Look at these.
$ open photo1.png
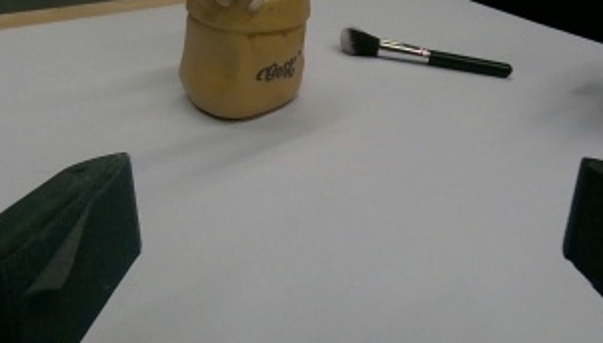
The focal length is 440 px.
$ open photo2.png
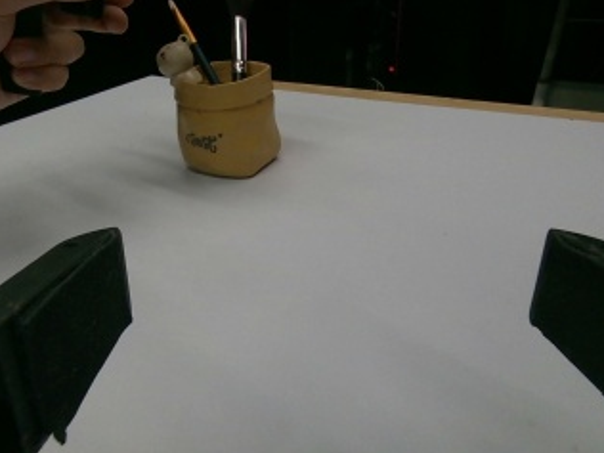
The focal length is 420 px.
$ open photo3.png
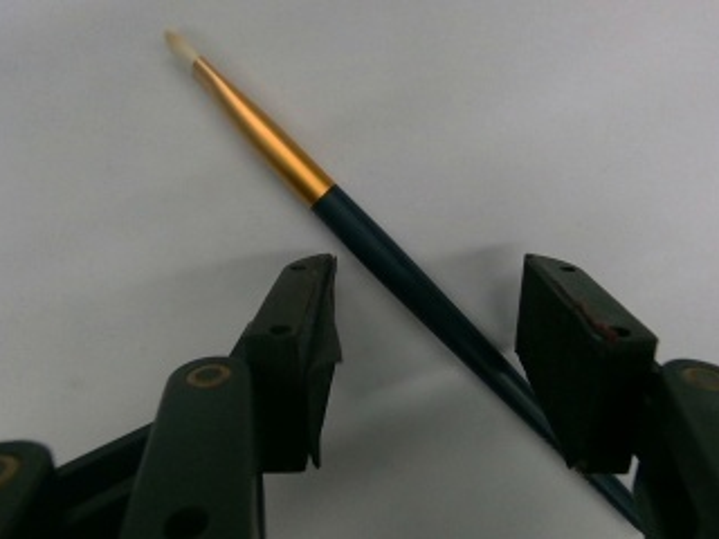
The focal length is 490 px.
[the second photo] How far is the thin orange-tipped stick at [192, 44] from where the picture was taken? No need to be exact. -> About 31 cm
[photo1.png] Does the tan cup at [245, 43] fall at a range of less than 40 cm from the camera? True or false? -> True
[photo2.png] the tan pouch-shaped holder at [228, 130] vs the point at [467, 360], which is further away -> The tan pouch-shaped holder at [228, 130]
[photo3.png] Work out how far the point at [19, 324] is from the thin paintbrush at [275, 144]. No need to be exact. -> About 6 cm
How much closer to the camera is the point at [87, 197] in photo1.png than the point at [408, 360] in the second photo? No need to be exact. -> 10 cm
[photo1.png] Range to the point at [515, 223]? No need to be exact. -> About 23 cm
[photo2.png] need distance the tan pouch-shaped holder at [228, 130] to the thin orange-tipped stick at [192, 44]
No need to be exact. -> About 7 cm
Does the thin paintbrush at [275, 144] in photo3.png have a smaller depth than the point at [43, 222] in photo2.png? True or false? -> True
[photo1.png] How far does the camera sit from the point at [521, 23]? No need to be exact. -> About 53 cm
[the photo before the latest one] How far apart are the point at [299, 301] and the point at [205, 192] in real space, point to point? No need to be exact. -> About 15 cm
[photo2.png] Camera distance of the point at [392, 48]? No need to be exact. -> About 197 cm
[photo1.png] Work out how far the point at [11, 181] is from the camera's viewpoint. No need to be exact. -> About 22 cm
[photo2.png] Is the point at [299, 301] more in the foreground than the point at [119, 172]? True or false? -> True
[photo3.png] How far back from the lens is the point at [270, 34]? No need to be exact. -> About 10 cm
